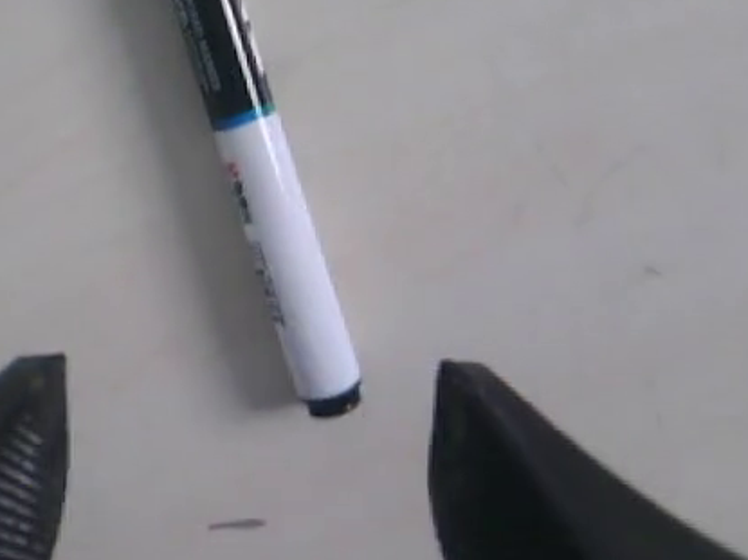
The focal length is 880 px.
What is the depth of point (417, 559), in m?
0.22
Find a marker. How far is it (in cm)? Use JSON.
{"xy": [307, 281], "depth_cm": 19.7}
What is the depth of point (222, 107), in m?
0.19
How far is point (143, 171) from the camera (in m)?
0.21
